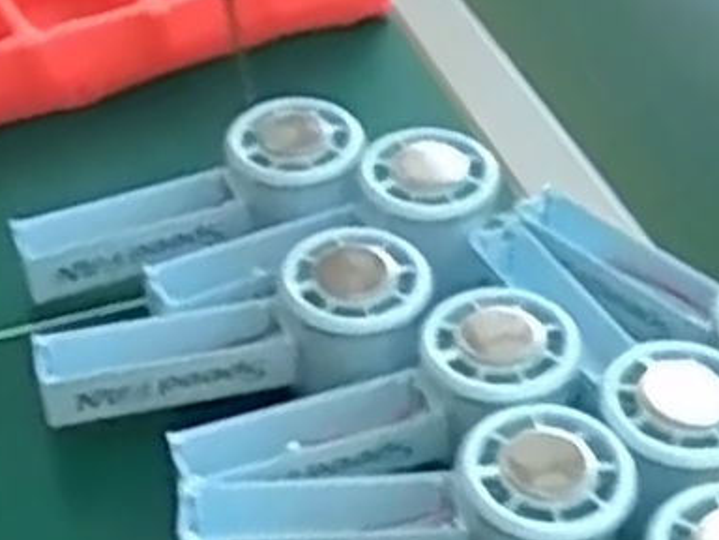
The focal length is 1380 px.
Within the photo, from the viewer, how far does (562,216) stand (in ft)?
1.926

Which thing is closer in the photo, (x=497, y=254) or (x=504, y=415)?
(x=504, y=415)

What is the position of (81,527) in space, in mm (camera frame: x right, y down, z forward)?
(-109, 101, 534)

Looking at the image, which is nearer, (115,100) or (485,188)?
(485,188)

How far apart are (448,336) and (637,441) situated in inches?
3.16

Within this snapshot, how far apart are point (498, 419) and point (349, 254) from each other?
0.323 feet

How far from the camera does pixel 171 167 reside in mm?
612

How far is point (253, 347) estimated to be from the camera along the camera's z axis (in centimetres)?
53.5

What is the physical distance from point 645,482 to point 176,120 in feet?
1.040

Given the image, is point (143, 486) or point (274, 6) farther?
point (274, 6)

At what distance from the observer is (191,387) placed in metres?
0.529

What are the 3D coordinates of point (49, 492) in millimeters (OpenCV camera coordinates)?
(-123, 88, 540)

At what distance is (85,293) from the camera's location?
0.588m

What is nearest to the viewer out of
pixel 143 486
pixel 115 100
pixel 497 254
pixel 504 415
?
pixel 504 415

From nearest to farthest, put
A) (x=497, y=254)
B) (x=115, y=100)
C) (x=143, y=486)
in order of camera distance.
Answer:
(x=143, y=486) → (x=497, y=254) → (x=115, y=100)

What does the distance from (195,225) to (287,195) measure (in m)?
0.043

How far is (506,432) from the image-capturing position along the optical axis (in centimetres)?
47.2

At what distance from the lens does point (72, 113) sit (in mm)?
707

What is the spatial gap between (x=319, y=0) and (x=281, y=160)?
170 millimetres

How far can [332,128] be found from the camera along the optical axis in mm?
603

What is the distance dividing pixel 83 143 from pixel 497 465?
1.052 ft

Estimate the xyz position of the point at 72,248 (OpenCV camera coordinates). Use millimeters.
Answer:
(-122, -9, 581)

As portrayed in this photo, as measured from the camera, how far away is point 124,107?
713 millimetres
